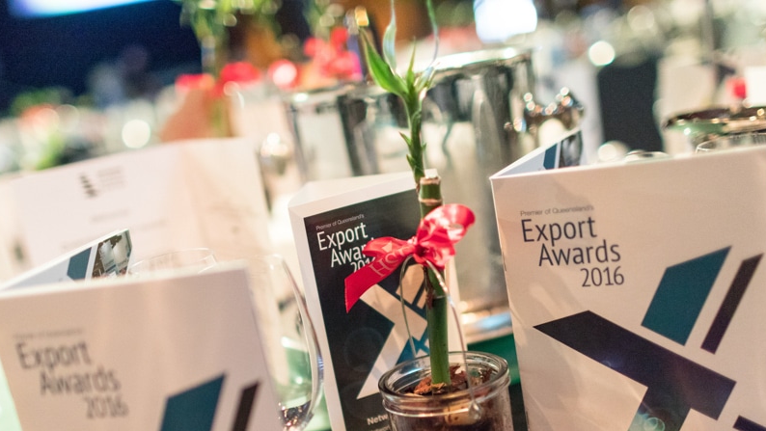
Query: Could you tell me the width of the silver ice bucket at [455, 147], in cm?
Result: ~19.1 cm
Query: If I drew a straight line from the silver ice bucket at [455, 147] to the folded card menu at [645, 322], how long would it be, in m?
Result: ~0.297 m
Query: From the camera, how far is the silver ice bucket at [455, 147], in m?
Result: ~0.947 m
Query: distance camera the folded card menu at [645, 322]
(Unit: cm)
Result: ~70.0 cm
